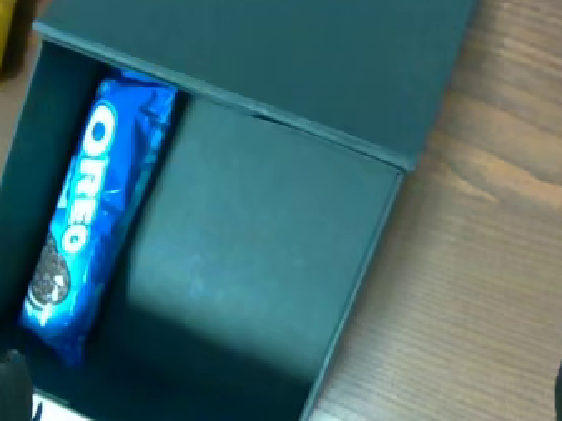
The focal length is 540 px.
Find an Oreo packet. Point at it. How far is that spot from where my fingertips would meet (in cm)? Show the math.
Where the fingertips would meet: pixel (284, 391), depth ≈ 9.5 cm
Oreo packet: pixel (112, 165), depth ≈ 31.2 cm
Forward = object depth - fingertip depth = 31.2 - 9.5 = 21.7 cm
Right of the fingertips ≈ -10.0 cm
Down from the fingertips ≈ -5.1 cm
Straight-line distance = √(forward² + right² + down²) = √(21.7² + (-10.0)² + (-5.1)²) = 24.4 cm
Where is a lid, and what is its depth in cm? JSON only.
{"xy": [285, 2], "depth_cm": 27.4}
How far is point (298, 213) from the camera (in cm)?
33.2
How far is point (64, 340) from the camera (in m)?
0.322
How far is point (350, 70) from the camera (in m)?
0.258
